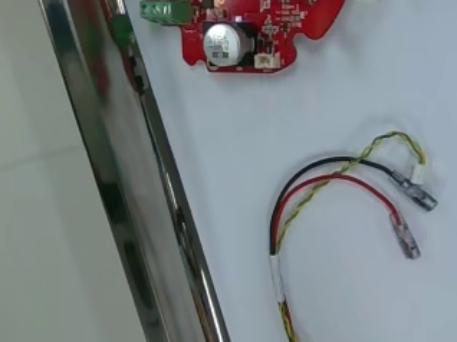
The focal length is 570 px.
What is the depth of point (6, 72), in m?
0.271
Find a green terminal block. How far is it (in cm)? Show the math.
Position in the image: (168, 12)
Edges: (141, 11), (194, 11)
Size in pixels = 194 - 141 = 53 px
Actual size ≈ 2.1 cm
Distance = focal length · actual size / size in pixels = 570 · 2.1 / 53 = 22.6 cm
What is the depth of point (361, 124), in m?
0.236
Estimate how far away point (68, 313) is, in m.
0.309
